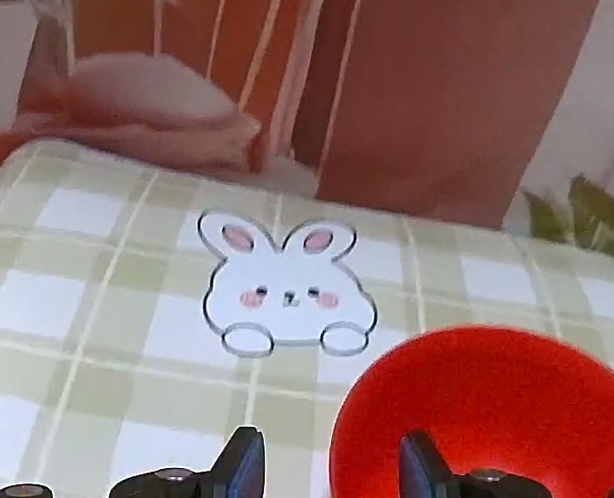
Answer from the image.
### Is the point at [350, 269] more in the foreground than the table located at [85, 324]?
No.

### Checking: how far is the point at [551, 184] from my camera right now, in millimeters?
Along the camera's viewing axis, the point at [551, 184] is 401 mm out.

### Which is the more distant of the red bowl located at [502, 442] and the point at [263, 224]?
In this photo, of the red bowl located at [502, 442] and the point at [263, 224], the more distant one is the point at [263, 224].

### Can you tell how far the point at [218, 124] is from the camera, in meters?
The estimated depth of the point at [218, 124] from the camera is 0.37 m.

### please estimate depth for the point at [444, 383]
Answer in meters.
The range from the camera to the point at [444, 383] is 0.22 m.

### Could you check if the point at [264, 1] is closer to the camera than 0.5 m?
Yes.

